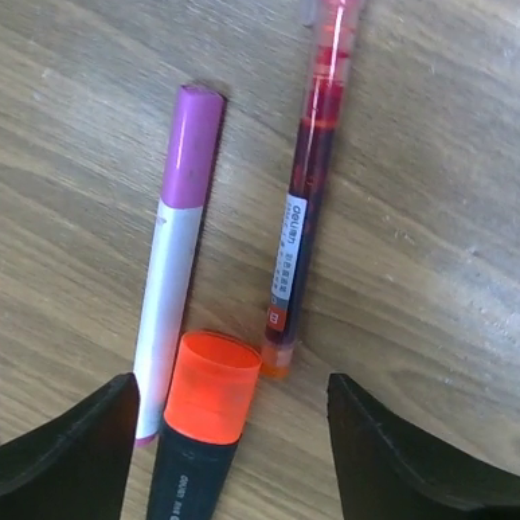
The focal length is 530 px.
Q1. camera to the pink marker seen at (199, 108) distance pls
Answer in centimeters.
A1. Approximately 13.2 cm.

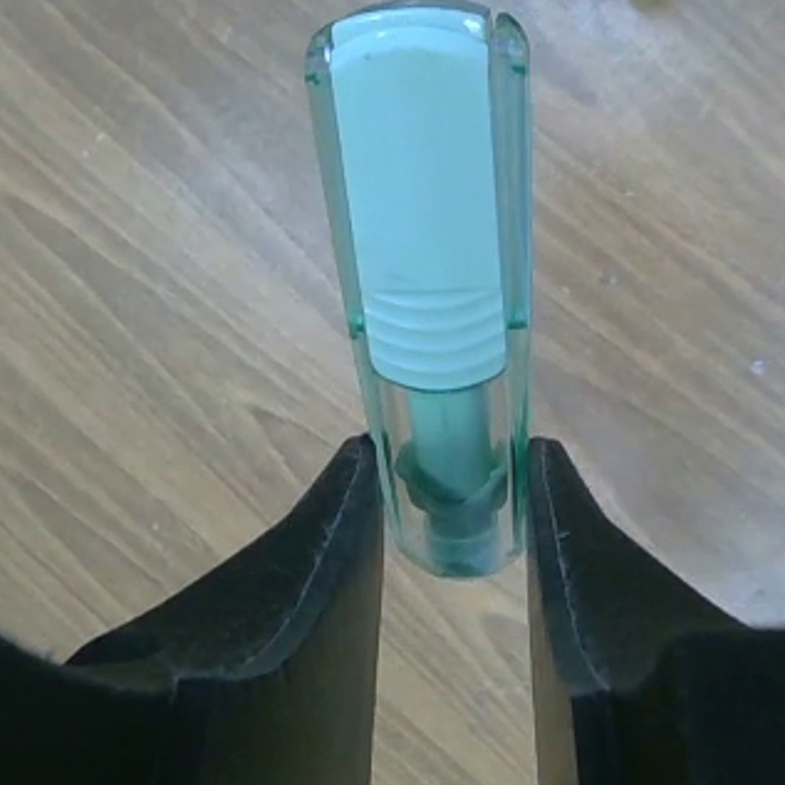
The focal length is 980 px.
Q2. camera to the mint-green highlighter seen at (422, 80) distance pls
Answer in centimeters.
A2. Approximately 10.6 cm.

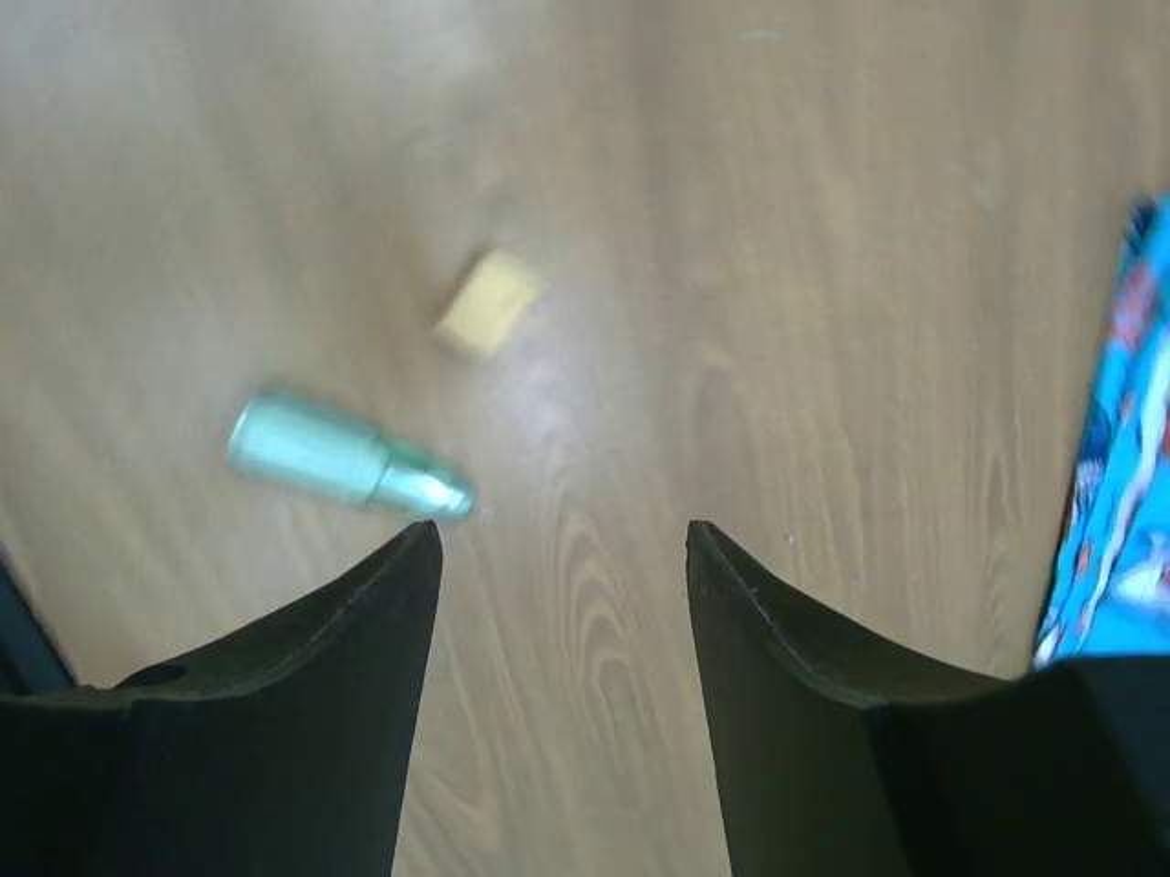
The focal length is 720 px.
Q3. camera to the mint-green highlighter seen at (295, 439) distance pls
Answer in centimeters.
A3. Approximately 23.8 cm.

